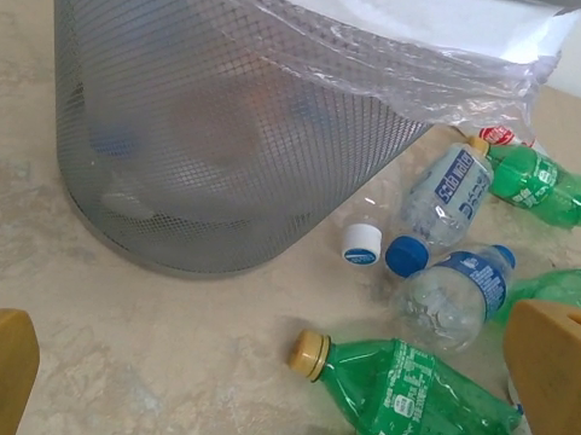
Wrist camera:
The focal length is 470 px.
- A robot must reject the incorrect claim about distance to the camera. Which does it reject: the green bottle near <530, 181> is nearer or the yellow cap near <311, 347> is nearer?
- the green bottle is nearer
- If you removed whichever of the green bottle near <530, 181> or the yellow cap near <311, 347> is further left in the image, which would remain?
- the green bottle
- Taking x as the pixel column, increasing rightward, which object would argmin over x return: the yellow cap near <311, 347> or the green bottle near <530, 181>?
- the yellow cap
